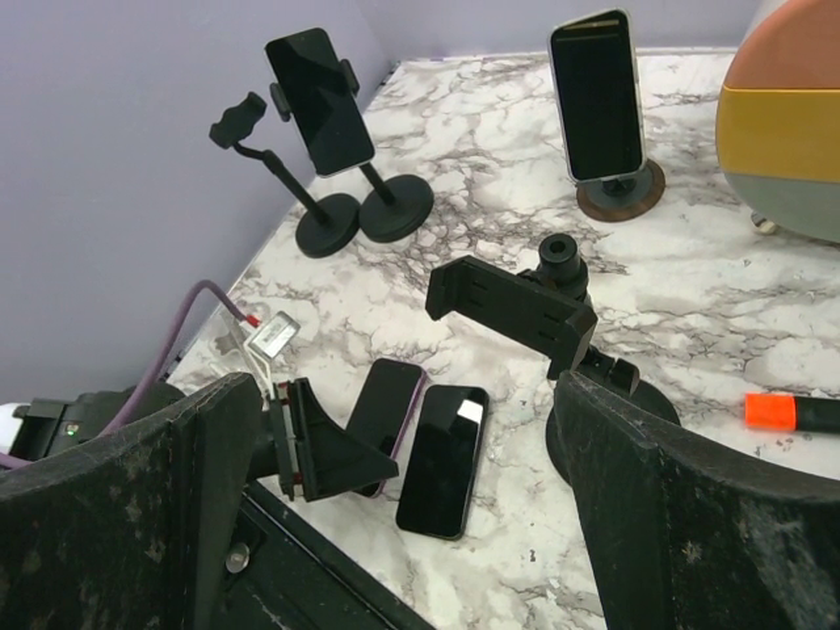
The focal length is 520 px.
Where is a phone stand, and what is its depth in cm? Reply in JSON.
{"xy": [328, 226], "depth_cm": 75.2}
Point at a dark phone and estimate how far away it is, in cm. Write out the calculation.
Position in the image: (302, 58)
Endpoints: (293, 34), (348, 168)
Size in the image = sqrt((348 - 293)^2 + (168 - 34)^2) = 145 px
Physical size: about 14.6 cm
Distance from the camera = focal length * physical size / size in the image = 520 * 14.6 / 145 = 52.4 cm
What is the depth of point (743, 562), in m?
0.061
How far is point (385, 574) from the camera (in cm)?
47.4
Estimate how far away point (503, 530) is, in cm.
44.9
